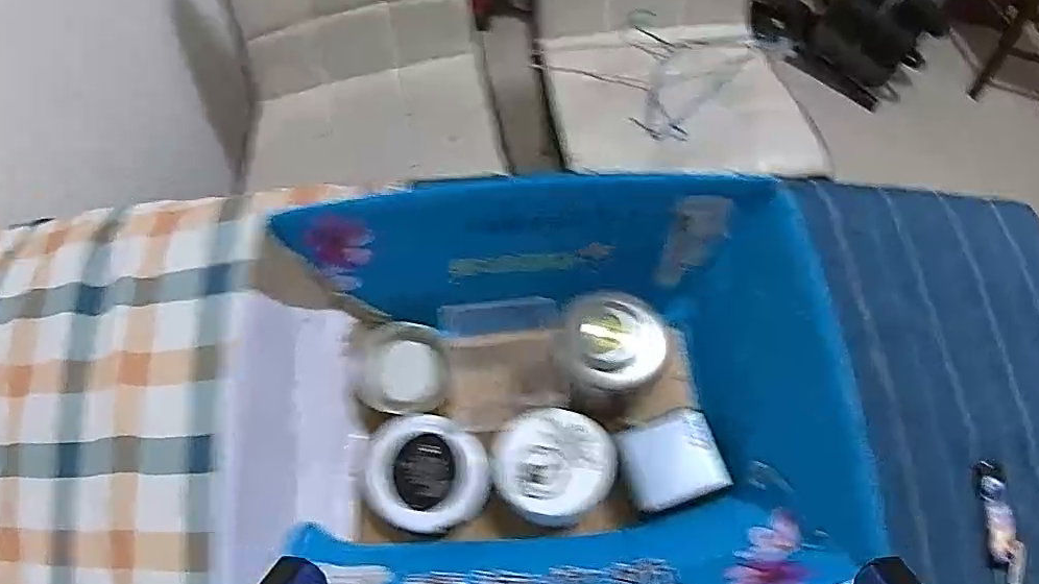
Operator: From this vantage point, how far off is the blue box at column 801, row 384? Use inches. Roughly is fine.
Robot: I'd say 14 in.
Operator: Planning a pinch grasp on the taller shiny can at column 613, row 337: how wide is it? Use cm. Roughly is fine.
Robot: Somewhere near 7 cm.
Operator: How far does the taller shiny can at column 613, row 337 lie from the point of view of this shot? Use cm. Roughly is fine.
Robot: It's 39 cm away.
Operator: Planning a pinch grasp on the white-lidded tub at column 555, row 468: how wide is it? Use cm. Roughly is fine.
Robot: I'd put it at 7 cm.
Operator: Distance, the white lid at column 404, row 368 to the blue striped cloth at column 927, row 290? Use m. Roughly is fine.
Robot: Close to 0.42 m.
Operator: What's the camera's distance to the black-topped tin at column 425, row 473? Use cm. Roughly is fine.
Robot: The depth is 38 cm.
